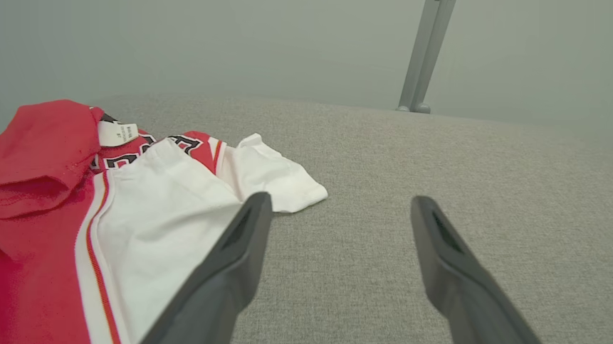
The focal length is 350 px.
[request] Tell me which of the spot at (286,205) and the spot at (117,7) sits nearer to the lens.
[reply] the spot at (286,205)
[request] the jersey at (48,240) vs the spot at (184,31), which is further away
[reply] the spot at (184,31)
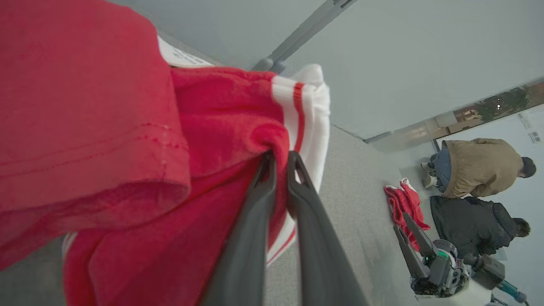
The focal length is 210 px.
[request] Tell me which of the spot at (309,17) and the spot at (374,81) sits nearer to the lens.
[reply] the spot at (309,17)
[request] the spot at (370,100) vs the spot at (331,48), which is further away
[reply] the spot at (370,100)
